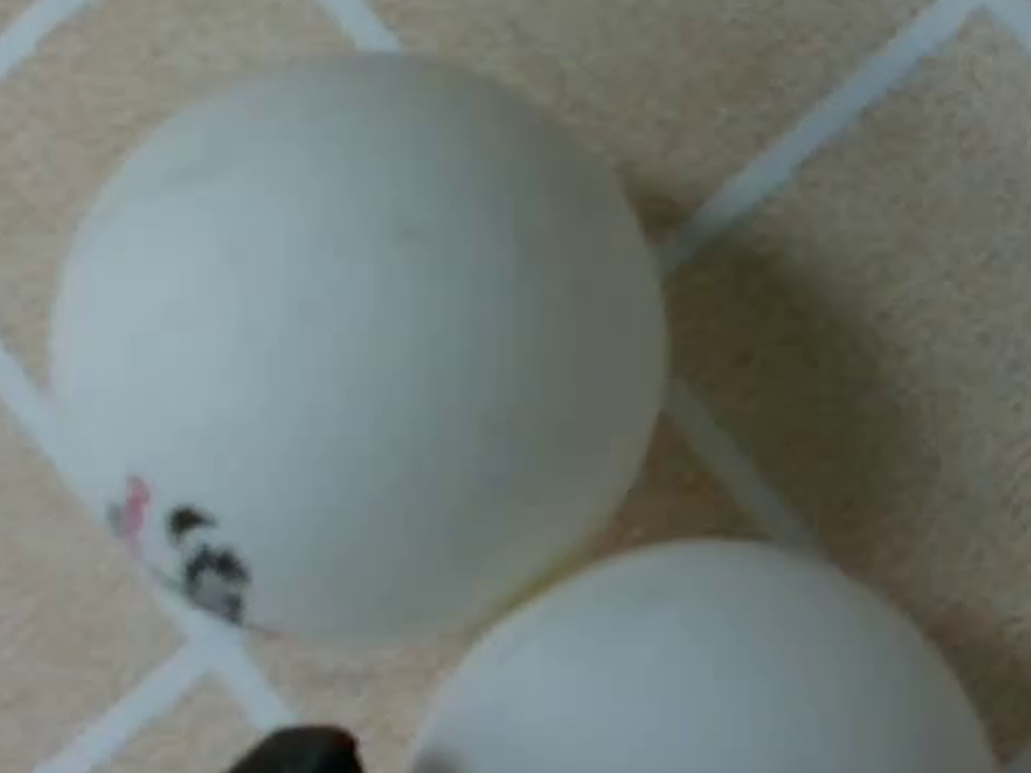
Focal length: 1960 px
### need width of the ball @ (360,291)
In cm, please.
3.7 cm

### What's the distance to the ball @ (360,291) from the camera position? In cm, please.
Estimated at 11.6 cm.

